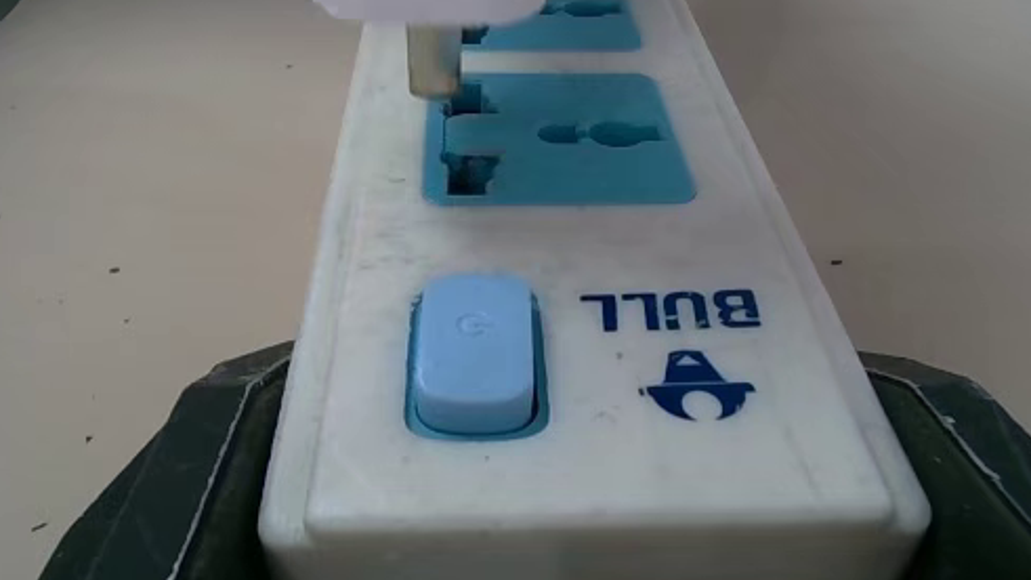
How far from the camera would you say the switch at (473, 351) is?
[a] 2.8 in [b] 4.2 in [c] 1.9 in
[a]

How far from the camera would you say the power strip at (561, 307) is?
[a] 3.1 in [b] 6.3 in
[a]

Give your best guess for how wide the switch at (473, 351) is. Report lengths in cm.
1.0 cm

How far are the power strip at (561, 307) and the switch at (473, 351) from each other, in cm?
1.1 cm

